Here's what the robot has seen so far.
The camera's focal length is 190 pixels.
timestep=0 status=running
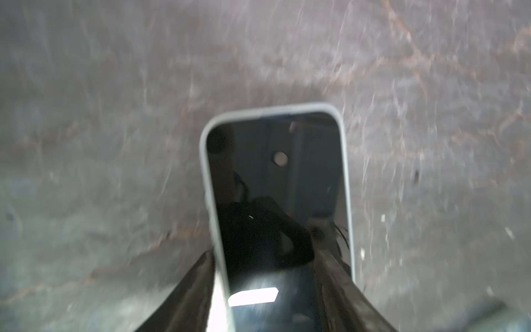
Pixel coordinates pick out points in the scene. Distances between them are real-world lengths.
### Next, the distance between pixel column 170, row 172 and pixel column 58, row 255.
Measured point to point, pixel column 170, row 172 and pixel column 58, row 255 are 5.4 centimeters apart.

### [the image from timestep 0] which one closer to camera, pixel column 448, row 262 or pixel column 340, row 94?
Looking at pixel column 448, row 262 and pixel column 340, row 94, the camera sits closer to pixel column 340, row 94.

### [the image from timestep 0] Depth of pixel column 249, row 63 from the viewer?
Along the camera's viewing axis, pixel column 249, row 63 is 9.7 centimeters out.

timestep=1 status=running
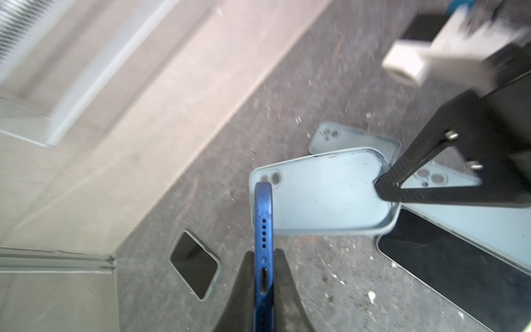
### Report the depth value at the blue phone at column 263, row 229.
From the lens, the blue phone at column 263, row 229 is about 8.5 centimeters away.

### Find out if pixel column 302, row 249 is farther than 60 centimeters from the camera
No

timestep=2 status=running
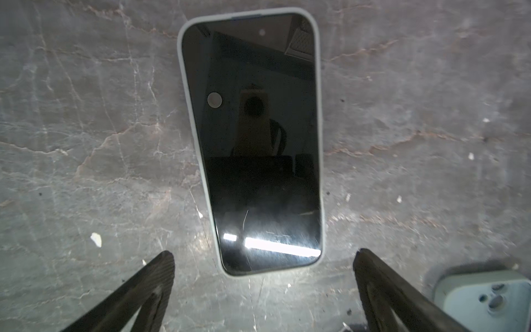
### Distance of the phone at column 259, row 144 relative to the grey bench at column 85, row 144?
The direct distance between the grey bench at column 85, row 144 and the phone at column 259, row 144 works out to 10.5 centimeters.

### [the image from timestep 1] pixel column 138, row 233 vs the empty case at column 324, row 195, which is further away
Seen from the camera, of pixel column 138, row 233 and the empty case at column 324, row 195 the further one is pixel column 138, row 233.

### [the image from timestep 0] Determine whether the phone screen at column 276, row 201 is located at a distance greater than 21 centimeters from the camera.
No

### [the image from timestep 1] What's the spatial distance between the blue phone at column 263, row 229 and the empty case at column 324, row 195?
The direct distance between the blue phone at column 263, row 229 and the empty case at column 324, row 195 works out to 11.7 centimeters.

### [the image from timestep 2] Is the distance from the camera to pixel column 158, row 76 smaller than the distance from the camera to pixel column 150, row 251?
Yes

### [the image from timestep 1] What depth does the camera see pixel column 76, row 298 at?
Looking through the camera, pixel column 76, row 298 is about 49.8 centimeters away.

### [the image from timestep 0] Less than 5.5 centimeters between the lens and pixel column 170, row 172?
No

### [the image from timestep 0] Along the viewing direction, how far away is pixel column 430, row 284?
The distance from the camera to pixel column 430, row 284 is 14.6 centimeters.

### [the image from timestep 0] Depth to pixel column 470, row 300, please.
The camera sees pixel column 470, row 300 at a depth of 16.1 centimeters.

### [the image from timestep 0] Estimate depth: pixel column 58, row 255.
The camera is separated from pixel column 58, row 255 by 7.9 centimeters.

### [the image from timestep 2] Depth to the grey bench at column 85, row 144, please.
By my estimate, the grey bench at column 85, row 144 is 11.2 centimeters from the camera.

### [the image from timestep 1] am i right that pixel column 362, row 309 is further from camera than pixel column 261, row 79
No

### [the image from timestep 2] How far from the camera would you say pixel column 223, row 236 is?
The distance between the lens and pixel column 223, row 236 is 12.1 centimeters.

